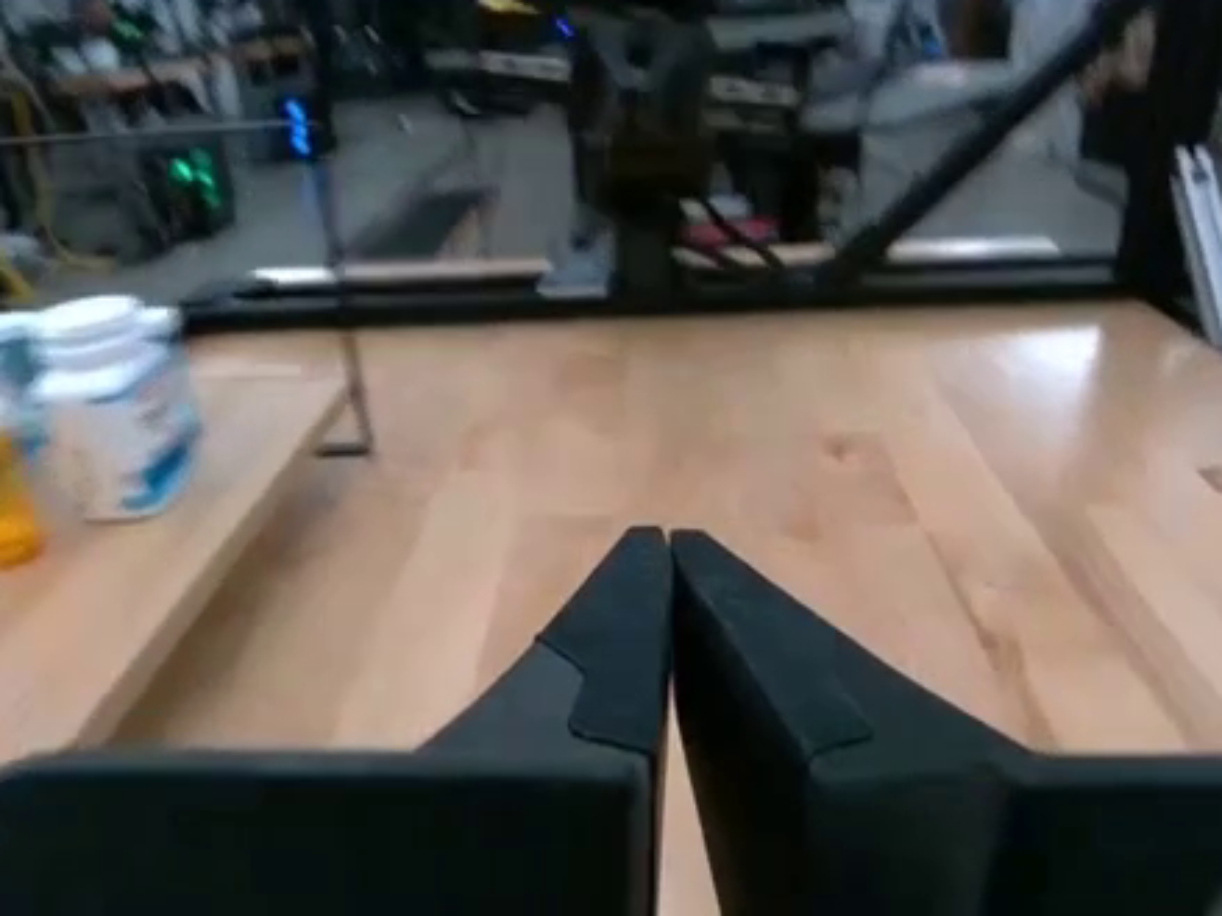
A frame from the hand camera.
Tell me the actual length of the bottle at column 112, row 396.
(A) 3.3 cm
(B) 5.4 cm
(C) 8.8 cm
C
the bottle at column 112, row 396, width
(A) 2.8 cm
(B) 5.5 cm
B
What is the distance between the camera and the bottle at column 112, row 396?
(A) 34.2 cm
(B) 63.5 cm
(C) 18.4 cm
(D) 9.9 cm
A
